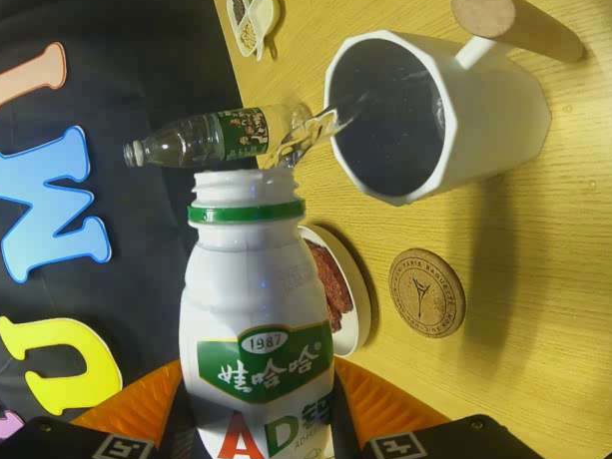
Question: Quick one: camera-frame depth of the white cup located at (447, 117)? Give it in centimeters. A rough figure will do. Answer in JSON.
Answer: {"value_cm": 10}

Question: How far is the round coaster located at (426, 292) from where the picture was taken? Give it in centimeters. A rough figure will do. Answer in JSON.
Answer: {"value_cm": 28}

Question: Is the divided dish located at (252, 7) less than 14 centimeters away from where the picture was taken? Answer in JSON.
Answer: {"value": false}

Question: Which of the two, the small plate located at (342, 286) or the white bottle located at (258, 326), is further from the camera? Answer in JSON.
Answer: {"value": "small plate"}

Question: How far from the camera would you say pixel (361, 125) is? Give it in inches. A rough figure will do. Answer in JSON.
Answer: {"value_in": 6}

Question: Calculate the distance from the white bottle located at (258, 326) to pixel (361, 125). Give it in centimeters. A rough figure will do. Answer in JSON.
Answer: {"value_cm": 12}

